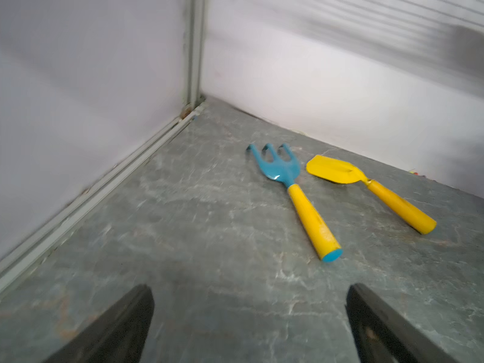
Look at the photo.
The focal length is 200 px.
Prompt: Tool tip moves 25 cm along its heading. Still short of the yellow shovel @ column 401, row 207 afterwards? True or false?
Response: False.

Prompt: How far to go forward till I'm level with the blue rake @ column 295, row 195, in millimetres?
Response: About 179 mm.

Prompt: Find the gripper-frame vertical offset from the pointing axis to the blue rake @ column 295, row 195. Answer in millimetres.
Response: The up/down offset of the blue rake @ column 295, row 195 from the tool axis, in the gripper frame, is 58 mm down.

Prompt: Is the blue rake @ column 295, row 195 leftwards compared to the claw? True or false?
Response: False.

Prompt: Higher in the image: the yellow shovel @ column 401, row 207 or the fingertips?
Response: In the image, the yellow shovel @ column 401, row 207 appears higher than the fingertips.

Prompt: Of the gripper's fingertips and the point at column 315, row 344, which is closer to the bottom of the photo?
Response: The point at column 315, row 344 is nearer the bottom of the photo than the gripper's fingertips.

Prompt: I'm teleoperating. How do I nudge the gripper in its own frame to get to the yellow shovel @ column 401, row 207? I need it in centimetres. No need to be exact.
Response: Shift 23 cm to the right, 9 cm down and 19 cm forward.

